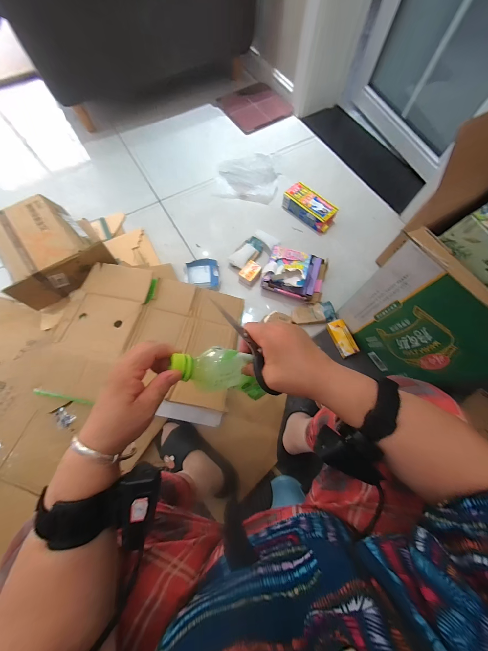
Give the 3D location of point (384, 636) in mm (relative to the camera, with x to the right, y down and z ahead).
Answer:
(92, 204, 152)

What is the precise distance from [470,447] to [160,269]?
2.770ft

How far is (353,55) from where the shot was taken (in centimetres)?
98.5

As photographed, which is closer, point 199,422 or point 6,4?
point 199,422

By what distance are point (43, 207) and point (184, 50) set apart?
1.09 metres

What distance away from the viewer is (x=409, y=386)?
318mm

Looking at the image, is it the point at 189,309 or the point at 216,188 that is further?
the point at 216,188

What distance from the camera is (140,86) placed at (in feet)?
3.68

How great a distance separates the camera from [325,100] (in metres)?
1.09

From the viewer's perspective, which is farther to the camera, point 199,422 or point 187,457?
point 199,422

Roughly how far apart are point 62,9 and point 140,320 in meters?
1.17

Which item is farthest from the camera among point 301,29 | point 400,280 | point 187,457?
point 301,29

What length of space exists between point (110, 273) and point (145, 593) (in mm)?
727

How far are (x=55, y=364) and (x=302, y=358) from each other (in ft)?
2.16

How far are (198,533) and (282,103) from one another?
1593 mm

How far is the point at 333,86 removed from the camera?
104.9cm

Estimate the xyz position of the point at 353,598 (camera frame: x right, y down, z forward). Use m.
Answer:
(0.086, 0.214, 0.181)

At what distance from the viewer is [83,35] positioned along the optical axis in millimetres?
902

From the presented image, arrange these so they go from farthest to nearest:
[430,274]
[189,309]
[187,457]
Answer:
1. [189,309]
2. [187,457]
3. [430,274]

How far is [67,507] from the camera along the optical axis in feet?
0.67

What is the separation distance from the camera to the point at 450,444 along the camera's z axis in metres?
0.21

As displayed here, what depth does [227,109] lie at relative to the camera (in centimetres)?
123.8

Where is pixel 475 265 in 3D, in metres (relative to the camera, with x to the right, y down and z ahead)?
(0.357, -0.093, 0.357)
